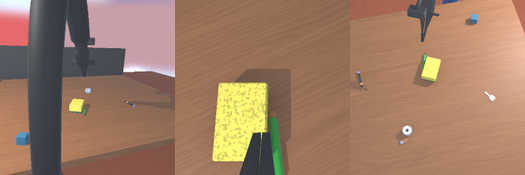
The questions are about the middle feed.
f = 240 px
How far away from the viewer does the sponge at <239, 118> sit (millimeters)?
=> around 292 mm
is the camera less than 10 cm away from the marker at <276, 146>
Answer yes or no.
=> no
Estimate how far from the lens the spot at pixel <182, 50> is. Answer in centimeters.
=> around 36.4 cm
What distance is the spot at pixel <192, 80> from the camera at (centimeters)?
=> around 34.9 cm
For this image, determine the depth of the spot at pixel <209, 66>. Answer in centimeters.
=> around 35.3 cm
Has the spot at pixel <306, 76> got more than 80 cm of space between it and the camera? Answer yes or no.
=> no
